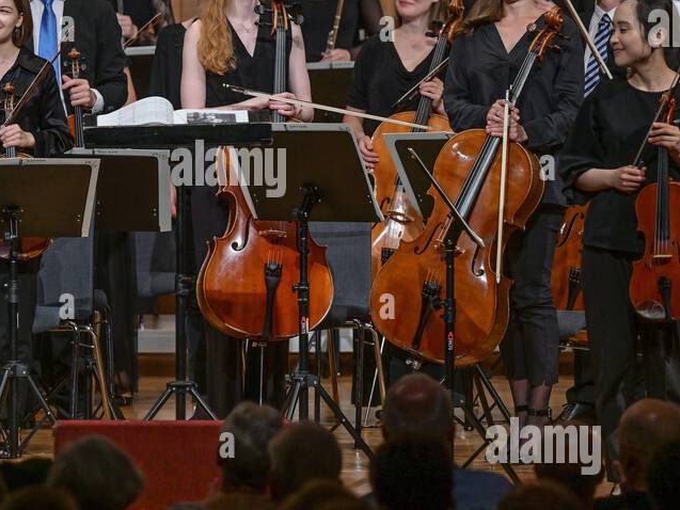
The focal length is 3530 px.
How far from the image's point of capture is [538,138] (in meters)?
10.4

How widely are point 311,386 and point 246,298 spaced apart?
1.11 metres

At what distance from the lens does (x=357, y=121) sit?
11285mm

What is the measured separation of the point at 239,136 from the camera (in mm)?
9212

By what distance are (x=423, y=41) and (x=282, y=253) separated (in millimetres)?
2093

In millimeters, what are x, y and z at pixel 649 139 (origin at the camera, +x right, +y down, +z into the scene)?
(829, -311, 9497)

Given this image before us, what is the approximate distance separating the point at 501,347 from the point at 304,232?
8.22ft

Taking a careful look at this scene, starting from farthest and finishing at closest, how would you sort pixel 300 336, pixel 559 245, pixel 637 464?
pixel 559 245 → pixel 300 336 → pixel 637 464

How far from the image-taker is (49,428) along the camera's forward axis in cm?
1147

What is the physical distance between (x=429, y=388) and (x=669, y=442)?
36.7 inches

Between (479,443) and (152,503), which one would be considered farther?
(479,443)

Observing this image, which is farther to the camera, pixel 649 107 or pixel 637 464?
pixel 649 107

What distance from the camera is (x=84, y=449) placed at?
5.78 metres

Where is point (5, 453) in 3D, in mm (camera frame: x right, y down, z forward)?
(-966, 576, 10200)

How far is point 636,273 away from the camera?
9758 mm

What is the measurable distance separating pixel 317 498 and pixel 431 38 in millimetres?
6488

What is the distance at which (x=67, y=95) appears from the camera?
1089 cm

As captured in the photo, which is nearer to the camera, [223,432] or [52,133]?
[223,432]

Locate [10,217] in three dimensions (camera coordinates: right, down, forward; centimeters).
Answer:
(-89, -10, 950)

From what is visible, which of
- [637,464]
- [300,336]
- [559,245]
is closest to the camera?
[637,464]

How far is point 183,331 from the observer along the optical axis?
32.3 feet

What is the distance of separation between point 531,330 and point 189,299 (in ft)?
3.37

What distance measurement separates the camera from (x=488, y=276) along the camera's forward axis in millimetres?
9769
